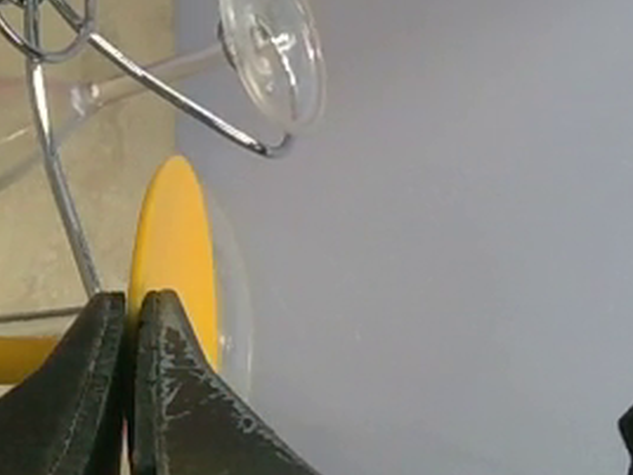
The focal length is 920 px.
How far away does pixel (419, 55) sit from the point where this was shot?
I'd estimate 93.7 cm.
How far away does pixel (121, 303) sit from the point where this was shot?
I'd estimate 13.2 cm.
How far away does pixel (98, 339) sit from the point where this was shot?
I'd estimate 11.5 cm.
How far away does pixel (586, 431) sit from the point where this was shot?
I'd estimate 86.0 cm.
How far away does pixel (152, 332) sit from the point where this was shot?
I'd estimate 12.0 cm.
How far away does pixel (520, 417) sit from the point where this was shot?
I'd estimate 87.7 cm.
